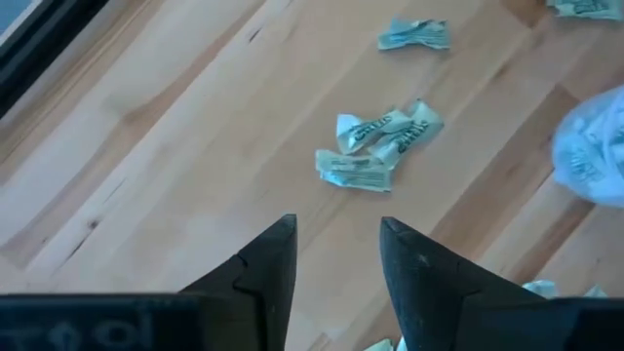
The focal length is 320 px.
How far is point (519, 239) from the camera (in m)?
0.253
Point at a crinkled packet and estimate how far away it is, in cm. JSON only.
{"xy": [356, 132], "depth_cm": 25.0}
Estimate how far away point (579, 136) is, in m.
0.209
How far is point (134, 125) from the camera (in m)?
0.252
